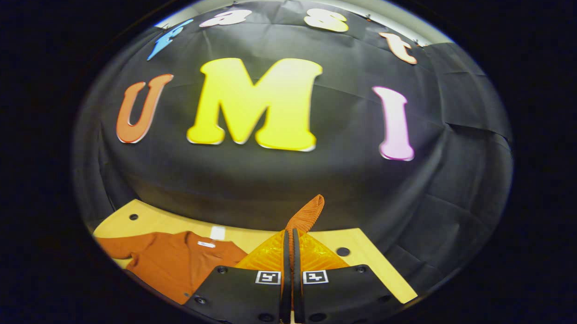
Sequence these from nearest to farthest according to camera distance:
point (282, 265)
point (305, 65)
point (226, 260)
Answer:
point (282, 265), point (226, 260), point (305, 65)

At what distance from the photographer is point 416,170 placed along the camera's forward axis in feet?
1.546

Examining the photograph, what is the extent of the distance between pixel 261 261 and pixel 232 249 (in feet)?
1.283

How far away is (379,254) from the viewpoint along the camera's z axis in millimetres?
353

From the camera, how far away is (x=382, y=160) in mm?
432

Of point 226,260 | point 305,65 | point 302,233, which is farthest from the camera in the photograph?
point 305,65

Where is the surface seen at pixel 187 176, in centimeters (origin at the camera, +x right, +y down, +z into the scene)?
(-31.0, 4.9, 37.6)

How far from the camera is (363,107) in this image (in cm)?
39.6

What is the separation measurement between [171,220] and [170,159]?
288 mm

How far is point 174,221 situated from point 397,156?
89.4cm

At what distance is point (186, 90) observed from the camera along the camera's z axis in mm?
326

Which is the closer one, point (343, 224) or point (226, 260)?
point (226, 260)

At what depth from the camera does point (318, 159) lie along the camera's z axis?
0.402m

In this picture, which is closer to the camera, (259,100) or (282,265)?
(282,265)

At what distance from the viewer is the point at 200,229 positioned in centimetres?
41.6

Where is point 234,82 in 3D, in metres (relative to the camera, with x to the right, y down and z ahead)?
(-0.149, -0.250, 0.338)

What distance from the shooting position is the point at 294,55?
1.145ft

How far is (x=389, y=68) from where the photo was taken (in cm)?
40.1

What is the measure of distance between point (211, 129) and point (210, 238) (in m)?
0.394

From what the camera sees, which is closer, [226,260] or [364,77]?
[226,260]

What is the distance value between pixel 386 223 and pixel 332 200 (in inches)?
14.48

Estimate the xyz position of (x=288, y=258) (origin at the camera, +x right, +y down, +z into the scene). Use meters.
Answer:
(-0.001, 0.073, 0.081)

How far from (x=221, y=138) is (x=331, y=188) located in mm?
360
